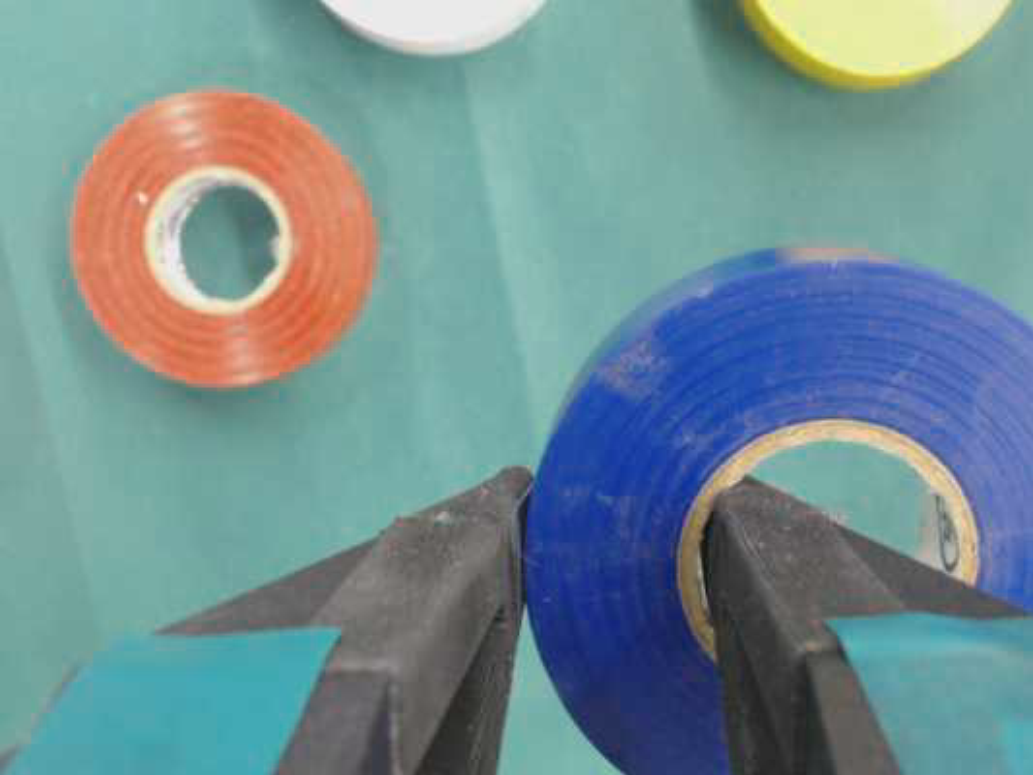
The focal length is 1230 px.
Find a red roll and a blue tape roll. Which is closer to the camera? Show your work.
Red roll: at (190, 144), depth ≈ 31.1 cm
Blue tape roll: at (764, 343), depth ≈ 12.1 cm
Compare the depths: 12.1 < 31.1
Answer: blue tape roll
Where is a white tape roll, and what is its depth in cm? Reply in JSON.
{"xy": [407, 33], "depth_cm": 31.1}
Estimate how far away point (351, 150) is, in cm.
33.1
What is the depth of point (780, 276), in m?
0.119
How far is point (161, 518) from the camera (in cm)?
33.6
